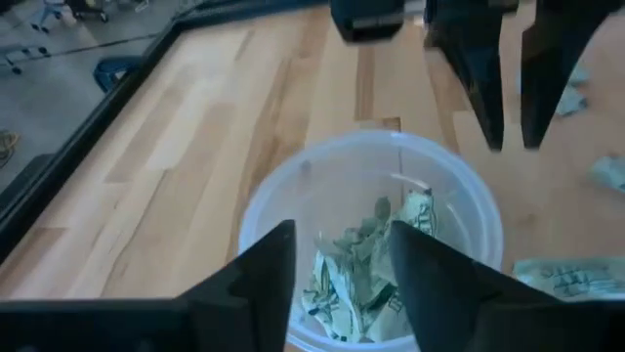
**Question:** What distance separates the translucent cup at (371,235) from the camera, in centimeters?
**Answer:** 16.4

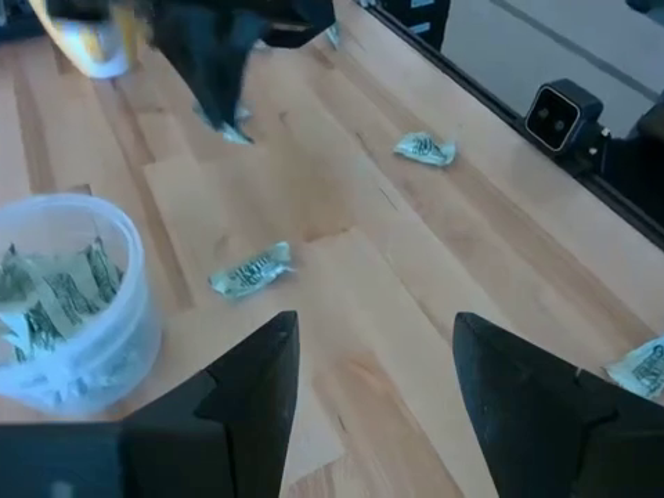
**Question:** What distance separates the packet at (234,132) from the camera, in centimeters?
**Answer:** 32.0

